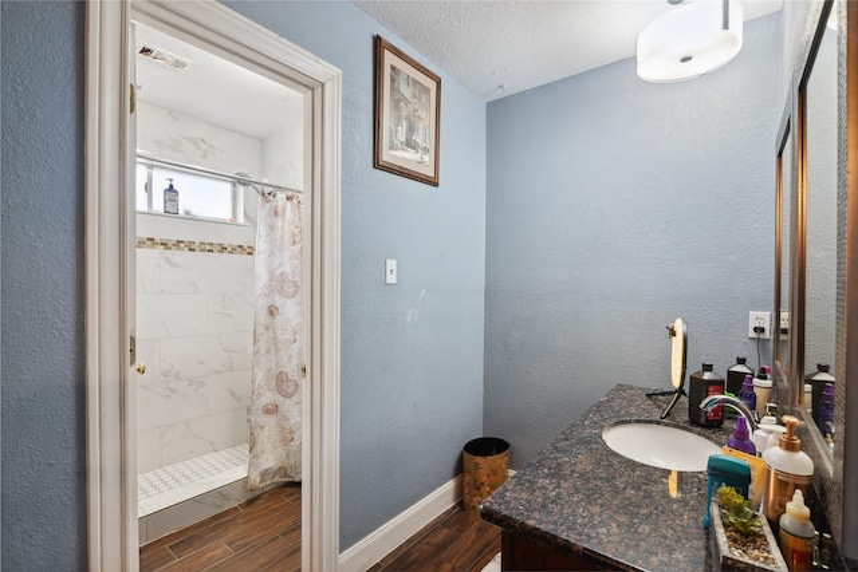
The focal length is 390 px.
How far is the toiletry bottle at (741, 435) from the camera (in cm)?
83.7
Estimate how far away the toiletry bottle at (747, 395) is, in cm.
132.4
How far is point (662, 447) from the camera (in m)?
1.299
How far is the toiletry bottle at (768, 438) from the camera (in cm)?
87.1
